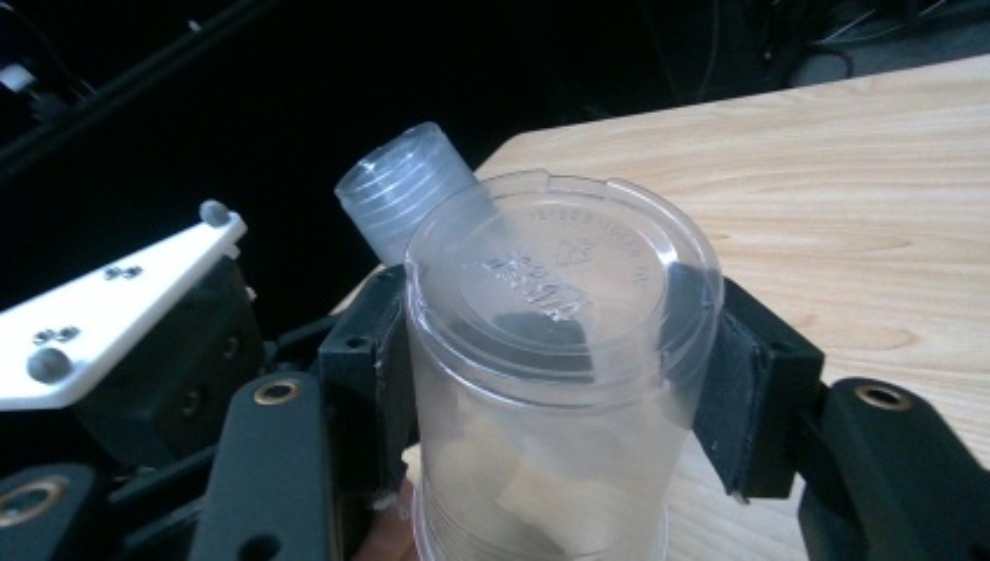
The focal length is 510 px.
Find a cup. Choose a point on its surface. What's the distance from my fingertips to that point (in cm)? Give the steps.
Where the fingertips would meet: at (534, 309), depth: about 11.2 cm
Cup: at (414, 171), depth: about 19.2 cm
Forward = object depth - fingertip depth = 19.2 - 11.2 = 8.0 cm
Right of the fingertips: about -3.9 cm
Down from the fingertips: about -4.7 cm
Total distance = sqrt(forward^2 + right^2 + down^2) = sqrt(8.0^2 + (-3.9)^2 + (-4.7)^2) = 10.1 cm
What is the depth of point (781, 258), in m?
0.303
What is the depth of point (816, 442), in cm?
6.9
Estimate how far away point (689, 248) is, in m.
0.083
